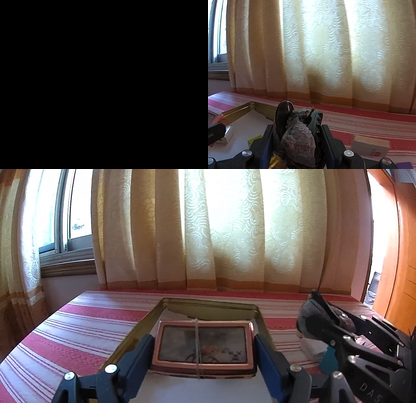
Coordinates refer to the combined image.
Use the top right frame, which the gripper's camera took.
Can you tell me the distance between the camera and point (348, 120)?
38.7 cm

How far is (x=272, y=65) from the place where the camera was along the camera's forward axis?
499 millimetres

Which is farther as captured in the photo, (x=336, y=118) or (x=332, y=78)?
(x=332, y=78)

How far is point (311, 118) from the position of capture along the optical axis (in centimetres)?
11.2

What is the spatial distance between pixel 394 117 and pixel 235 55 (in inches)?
28.89

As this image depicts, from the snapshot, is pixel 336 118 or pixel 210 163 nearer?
pixel 210 163

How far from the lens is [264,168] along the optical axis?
0.061 meters

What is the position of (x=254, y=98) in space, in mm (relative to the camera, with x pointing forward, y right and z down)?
(522, -243, 58)

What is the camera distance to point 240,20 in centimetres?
46.9

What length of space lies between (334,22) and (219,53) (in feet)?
2.770

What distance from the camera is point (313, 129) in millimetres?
99

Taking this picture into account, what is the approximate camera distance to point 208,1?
0.649 m

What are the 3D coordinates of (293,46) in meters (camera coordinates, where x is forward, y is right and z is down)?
(0.449, -0.065, -0.136)

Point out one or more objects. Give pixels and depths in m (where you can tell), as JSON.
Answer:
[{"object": "white box", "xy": [370, 147], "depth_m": 0.209}, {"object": "purple block", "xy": [406, 168]}, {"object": "white block", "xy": [226, 137]}]

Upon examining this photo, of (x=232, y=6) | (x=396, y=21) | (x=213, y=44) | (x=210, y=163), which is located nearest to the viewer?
(x=210, y=163)

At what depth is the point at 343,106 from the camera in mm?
482

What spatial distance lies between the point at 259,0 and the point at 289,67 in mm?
324
